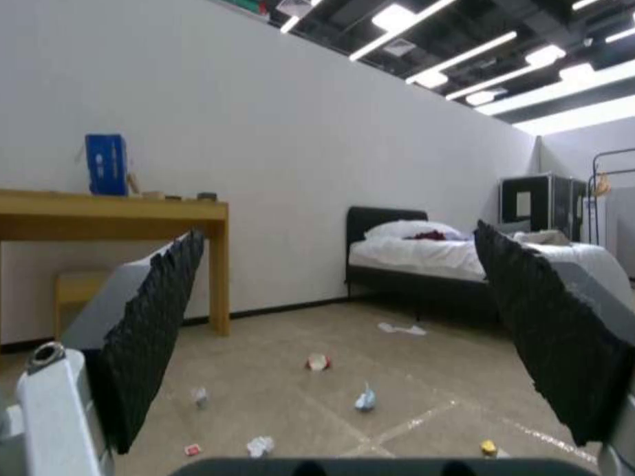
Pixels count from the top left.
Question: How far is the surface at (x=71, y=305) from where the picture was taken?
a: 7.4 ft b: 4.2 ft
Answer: a: 7.4 ft

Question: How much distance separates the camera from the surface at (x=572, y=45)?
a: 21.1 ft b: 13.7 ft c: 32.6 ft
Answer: a: 21.1 ft

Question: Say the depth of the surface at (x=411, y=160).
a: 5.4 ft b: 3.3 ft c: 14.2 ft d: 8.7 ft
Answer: c: 14.2 ft

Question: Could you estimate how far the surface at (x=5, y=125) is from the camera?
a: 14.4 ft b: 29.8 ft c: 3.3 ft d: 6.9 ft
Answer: d: 6.9 ft

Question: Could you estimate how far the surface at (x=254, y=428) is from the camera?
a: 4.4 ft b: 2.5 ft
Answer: a: 4.4 ft

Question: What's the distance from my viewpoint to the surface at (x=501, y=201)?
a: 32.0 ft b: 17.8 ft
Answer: b: 17.8 ft

